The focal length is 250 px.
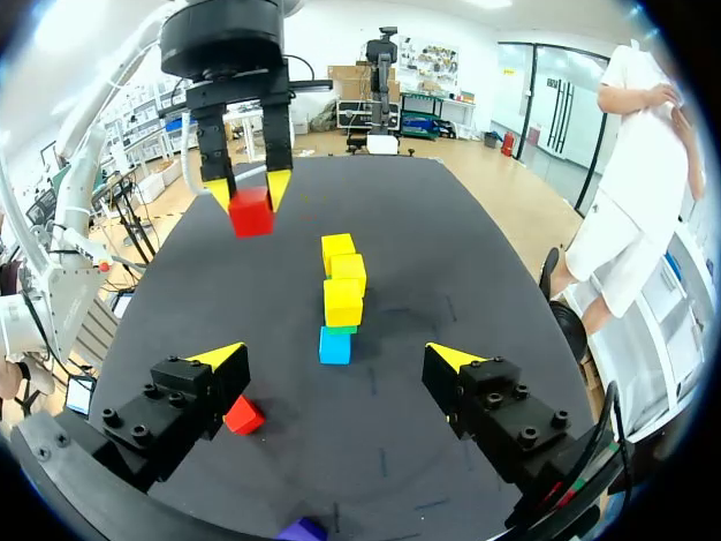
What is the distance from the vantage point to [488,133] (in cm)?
363.6

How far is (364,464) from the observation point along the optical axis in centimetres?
17.1

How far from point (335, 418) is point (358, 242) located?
261mm

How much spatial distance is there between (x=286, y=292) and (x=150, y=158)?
5.129m

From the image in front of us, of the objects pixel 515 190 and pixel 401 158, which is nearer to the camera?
pixel 401 158

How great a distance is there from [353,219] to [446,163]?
2848 mm

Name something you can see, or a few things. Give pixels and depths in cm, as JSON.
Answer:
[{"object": "loose red cube", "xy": [243, 416], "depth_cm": 16.8}]

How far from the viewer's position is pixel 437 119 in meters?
3.461

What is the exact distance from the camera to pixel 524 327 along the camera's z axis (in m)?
0.279

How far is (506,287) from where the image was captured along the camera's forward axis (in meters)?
0.328

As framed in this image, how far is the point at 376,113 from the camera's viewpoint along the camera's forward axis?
7.147ft

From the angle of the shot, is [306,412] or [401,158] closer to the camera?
[306,412]

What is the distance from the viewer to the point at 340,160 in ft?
2.056

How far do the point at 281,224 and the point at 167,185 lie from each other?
302.5 centimetres

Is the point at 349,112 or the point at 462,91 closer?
the point at 349,112

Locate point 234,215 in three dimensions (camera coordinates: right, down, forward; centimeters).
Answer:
(-9.6, -4.2, 16.5)

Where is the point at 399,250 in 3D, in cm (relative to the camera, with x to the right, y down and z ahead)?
(6.0, -3.0, 37.7)

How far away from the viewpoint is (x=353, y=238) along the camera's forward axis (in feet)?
1.291
